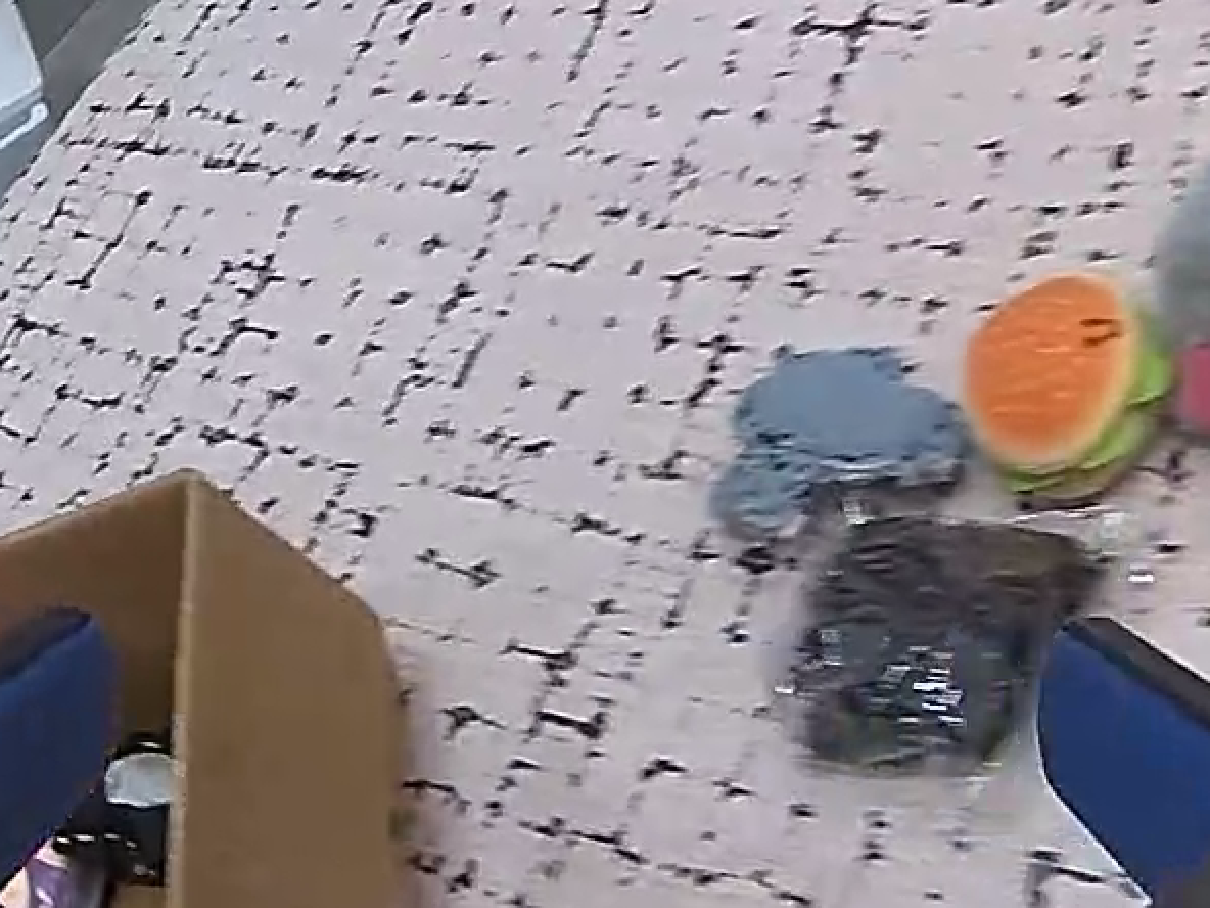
1. If you stood where the camera is, facing the same way, which way, right or left, would you turn your head to look straight at the burger-shaped plush?
right
2. After the wrist spins the camera 180 degrees about its viewing axis, where does the burger-shaped plush appear, left or right?
left
